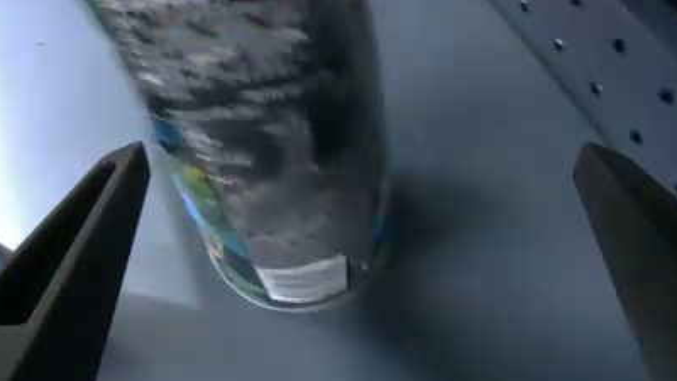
What's the camera depth reading for the point at [251, 200]? No need to be exact.

~124 mm

From this vantage point, how far off is the point at [552, 97]? No need to be exact.

~236 mm

Does the point at [220, 310] sit beyond the 100 mm mark from the camera?

Yes

how far away is the point at [366, 297] from the camera in this shot
No need to be exact.

~193 mm

